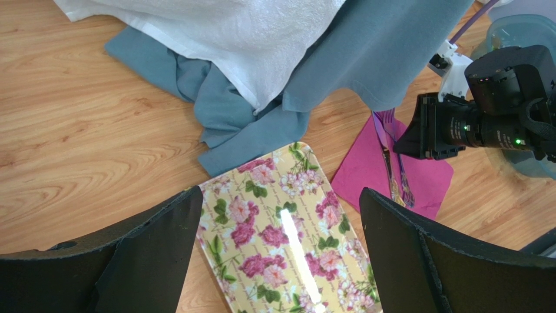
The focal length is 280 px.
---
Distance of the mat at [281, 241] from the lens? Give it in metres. approximately 0.426 m
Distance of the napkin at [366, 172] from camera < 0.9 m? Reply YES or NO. YES
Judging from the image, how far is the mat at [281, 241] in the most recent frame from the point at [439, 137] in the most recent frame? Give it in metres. approximately 0.277 m
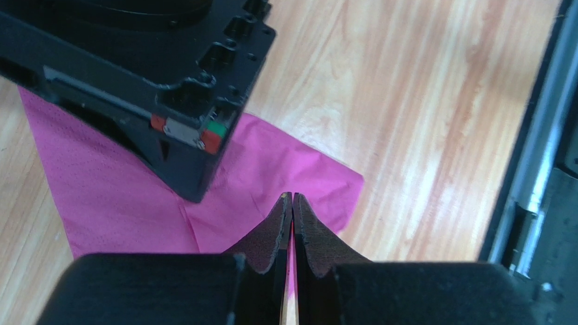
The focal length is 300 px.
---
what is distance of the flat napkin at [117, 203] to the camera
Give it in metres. approximately 0.164 m
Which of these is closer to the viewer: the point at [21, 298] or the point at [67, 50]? the point at [67, 50]
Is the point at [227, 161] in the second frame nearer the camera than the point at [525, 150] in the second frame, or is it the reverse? the point at [227, 161] in the second frame
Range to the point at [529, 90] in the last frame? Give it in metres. approximately 0.262 m
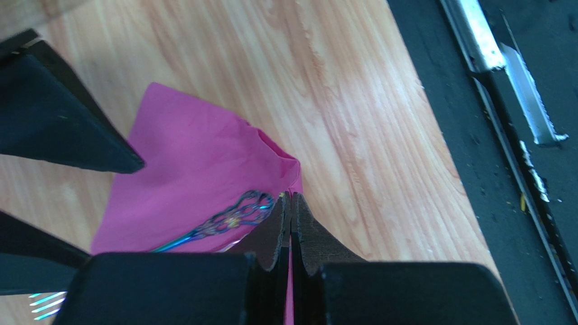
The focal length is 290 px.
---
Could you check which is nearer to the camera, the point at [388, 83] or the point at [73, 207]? the point at [388, 83]
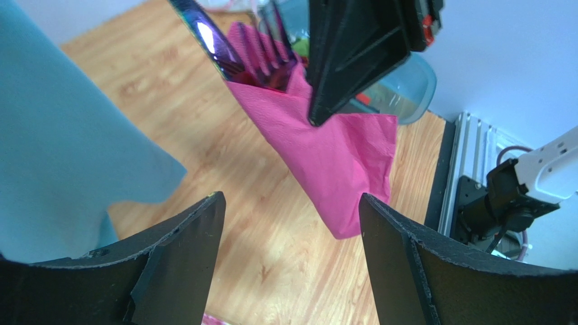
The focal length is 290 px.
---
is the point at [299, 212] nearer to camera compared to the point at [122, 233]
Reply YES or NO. NO
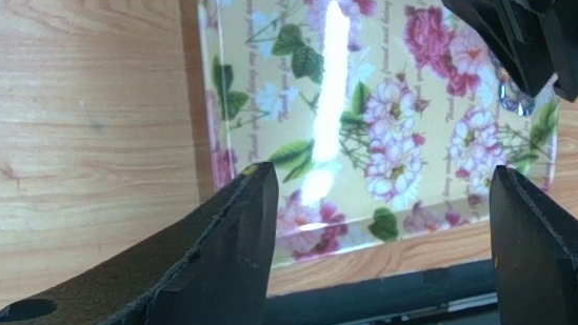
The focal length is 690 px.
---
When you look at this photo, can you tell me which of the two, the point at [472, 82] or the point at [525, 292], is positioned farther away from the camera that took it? the point at [472, 82]
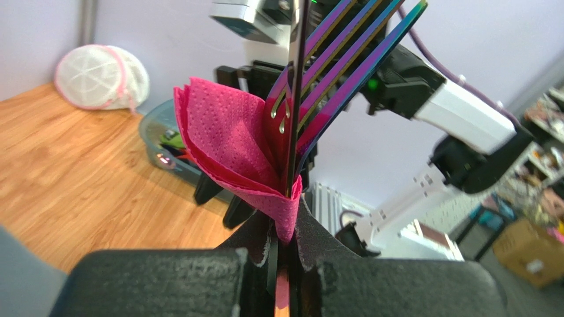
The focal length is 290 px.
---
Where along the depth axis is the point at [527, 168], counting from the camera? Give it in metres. approximately 3.868 m
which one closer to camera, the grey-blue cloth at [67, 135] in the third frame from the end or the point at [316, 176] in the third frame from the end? the grey-blue cloth at [67, 135] in the third frame from the end
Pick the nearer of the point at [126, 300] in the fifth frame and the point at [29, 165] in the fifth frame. the point at [126, 300] in the fifth frame
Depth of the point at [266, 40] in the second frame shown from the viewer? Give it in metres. approximately 0.111 m
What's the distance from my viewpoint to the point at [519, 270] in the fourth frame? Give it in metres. approximately 0.060 m
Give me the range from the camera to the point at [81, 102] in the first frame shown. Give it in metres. approximately 0.400 m
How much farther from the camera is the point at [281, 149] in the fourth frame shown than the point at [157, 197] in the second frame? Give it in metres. 0.041 m
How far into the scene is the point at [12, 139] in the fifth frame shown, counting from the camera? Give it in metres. approximately 0.342 m
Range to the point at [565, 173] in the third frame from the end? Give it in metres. approximately 0.360 m
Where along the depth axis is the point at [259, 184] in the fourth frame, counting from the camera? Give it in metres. approximately 0.465 m
